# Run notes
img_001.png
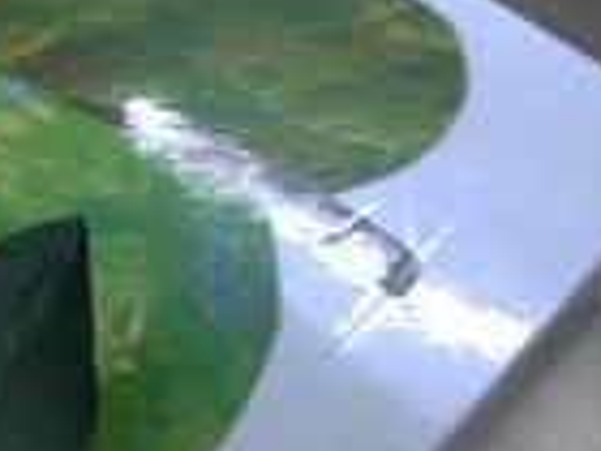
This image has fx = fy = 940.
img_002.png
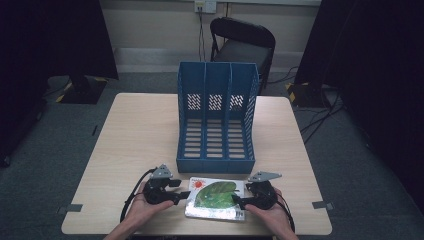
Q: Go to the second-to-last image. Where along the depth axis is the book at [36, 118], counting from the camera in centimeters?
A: It's roughly 13.6 cm from the lens.
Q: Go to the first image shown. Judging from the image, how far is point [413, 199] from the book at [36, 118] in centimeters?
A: Best guess: 5.6 cm.
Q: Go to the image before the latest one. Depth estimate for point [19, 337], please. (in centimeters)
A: Somewhere near 7.6 cm.
